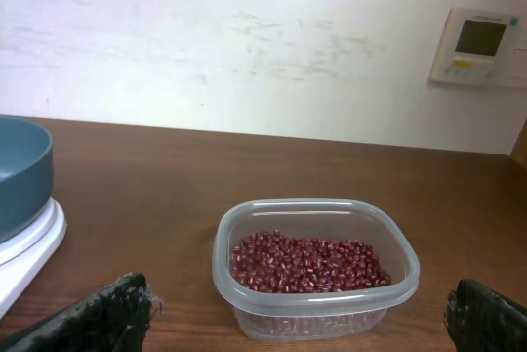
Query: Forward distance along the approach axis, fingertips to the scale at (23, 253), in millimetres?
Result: 145
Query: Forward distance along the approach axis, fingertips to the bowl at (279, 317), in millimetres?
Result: 82
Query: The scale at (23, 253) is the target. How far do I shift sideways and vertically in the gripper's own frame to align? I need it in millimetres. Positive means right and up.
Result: [-243, -103]
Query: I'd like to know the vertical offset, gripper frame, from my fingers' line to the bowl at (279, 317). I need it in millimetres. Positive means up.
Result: -103
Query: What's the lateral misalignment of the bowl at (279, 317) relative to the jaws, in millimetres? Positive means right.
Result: -17
